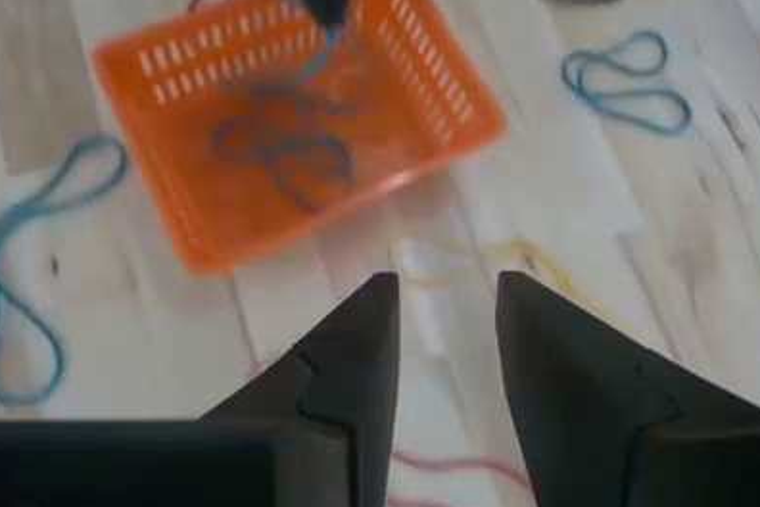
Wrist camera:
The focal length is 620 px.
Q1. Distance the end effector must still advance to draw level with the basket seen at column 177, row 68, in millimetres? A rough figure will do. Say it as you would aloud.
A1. Two hundred five millimetres

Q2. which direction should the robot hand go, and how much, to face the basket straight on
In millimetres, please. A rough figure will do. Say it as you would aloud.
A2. One hundred fourteen millimetres left; five millimetres up

